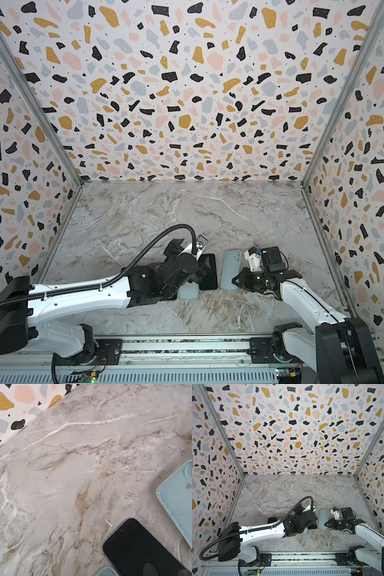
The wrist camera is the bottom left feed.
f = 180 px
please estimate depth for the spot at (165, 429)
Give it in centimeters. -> 38.3cm
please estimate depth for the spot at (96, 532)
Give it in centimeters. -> 31.6cm
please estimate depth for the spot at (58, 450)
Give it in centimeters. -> 44.9cm
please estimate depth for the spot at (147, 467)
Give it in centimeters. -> 35.1cm
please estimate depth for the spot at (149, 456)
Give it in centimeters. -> 36.1cm
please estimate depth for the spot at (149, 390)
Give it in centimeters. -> 45.8cm
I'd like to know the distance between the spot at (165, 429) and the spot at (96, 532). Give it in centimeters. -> 23.7cm
